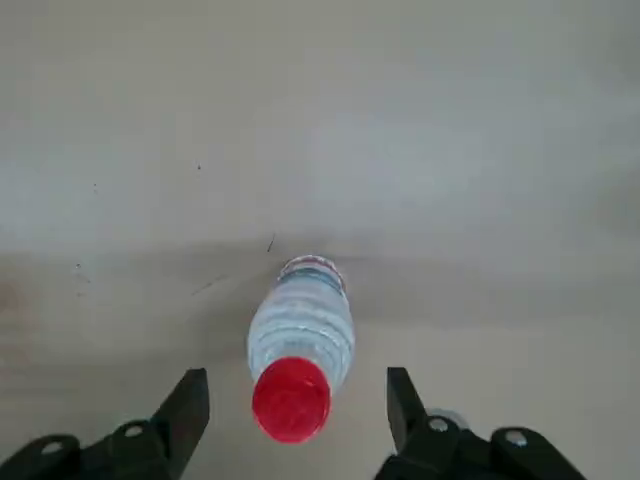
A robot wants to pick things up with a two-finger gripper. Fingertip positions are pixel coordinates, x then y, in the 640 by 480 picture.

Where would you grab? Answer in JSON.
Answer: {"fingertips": [[235, 342], [367, 384]]}

